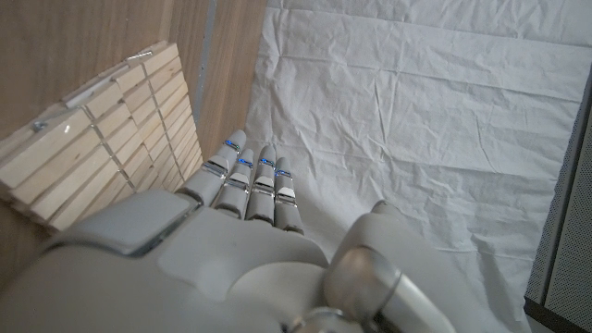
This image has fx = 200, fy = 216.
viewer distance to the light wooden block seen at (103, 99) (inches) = 5.0
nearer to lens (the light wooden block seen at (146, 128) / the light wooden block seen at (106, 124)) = light wooden block seen at (106, 124)
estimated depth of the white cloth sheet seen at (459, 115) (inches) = 20.5
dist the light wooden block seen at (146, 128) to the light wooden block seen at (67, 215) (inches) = 2.9
